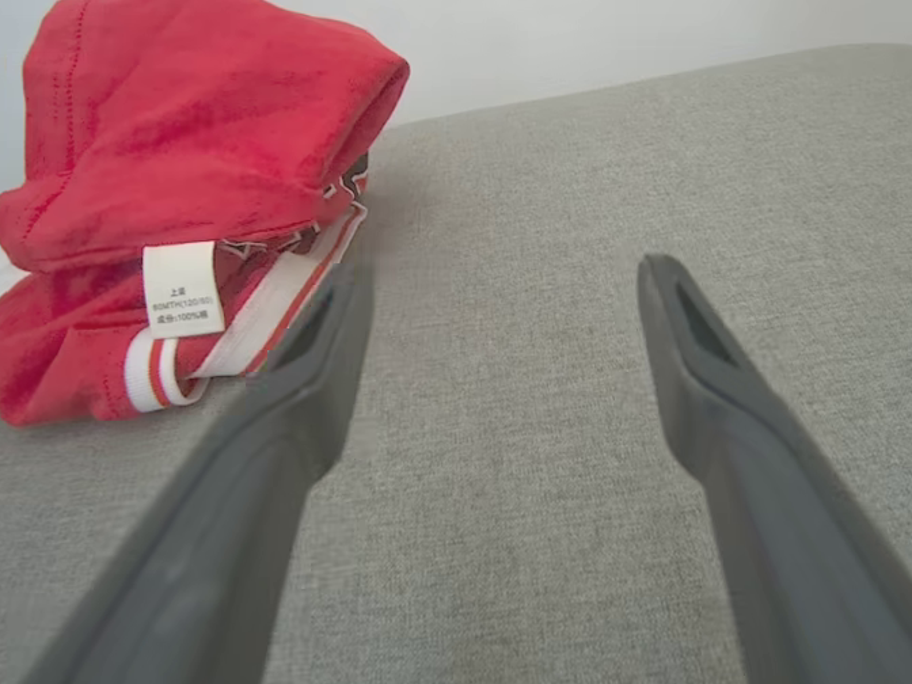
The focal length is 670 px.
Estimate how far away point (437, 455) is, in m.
0.21
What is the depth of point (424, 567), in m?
0.19
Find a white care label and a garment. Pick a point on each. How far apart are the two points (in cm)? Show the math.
White care label: at (181, 292), depth ≈ 22.9 cm
Garment: at (211, 98), depth ≈ 24.9 cm
Difference in the image plane ≈ 7.2 cm
Depth difference = 24.9 − 22.9 = 2.0 cm
Distance = √(difference in the image plane² + depth difference²) = √(7.2² + 2.0²) = 7.5 cm
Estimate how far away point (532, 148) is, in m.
0.39
